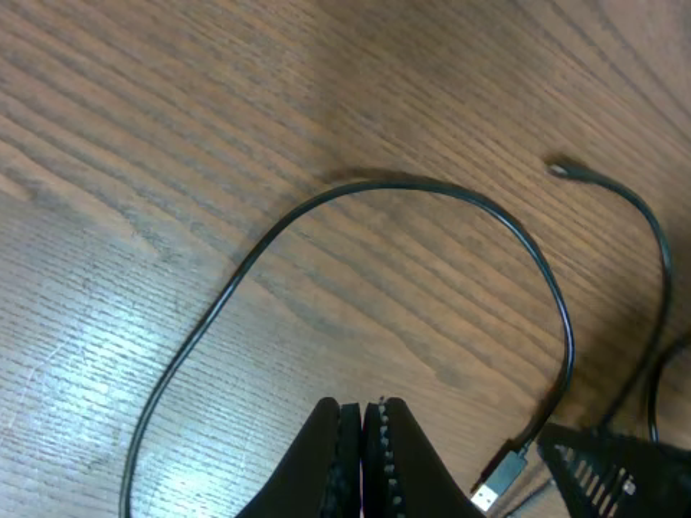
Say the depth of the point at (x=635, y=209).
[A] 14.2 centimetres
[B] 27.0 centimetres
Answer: B
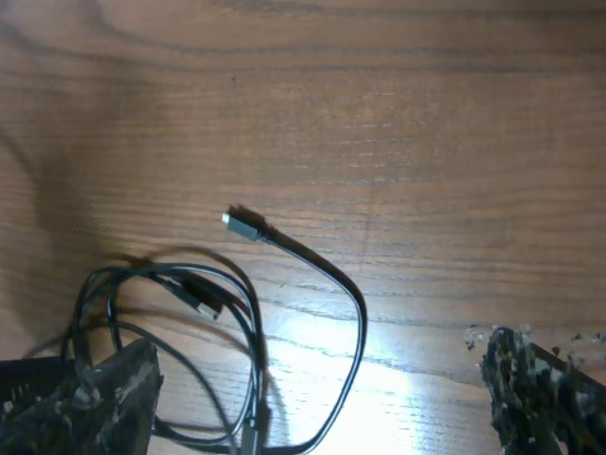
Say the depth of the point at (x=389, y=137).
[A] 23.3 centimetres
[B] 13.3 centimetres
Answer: A
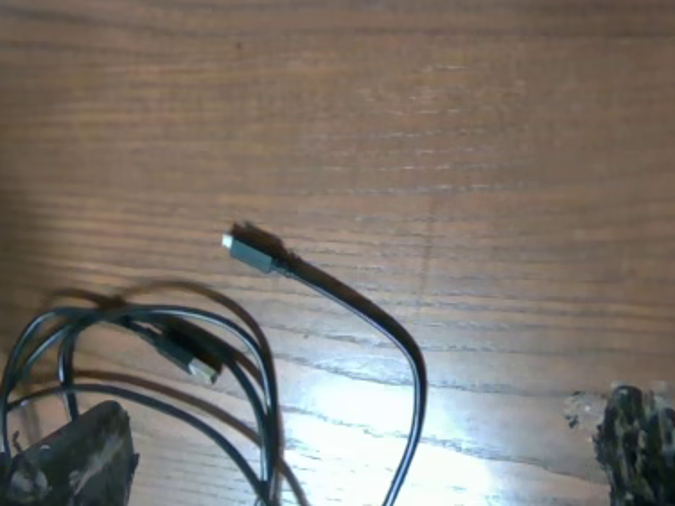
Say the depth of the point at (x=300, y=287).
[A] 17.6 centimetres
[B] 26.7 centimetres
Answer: B
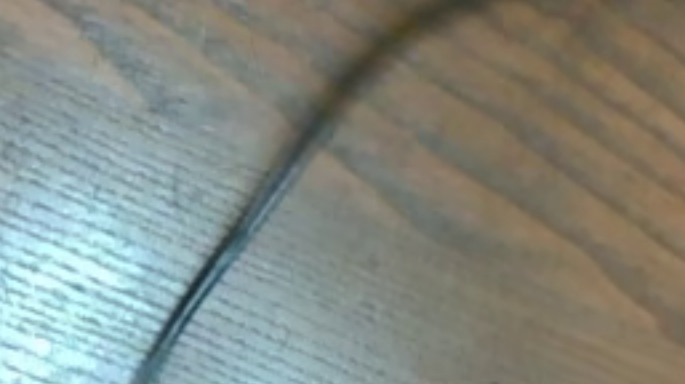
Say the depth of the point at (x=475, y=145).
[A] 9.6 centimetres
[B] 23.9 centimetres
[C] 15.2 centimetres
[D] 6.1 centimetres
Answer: B
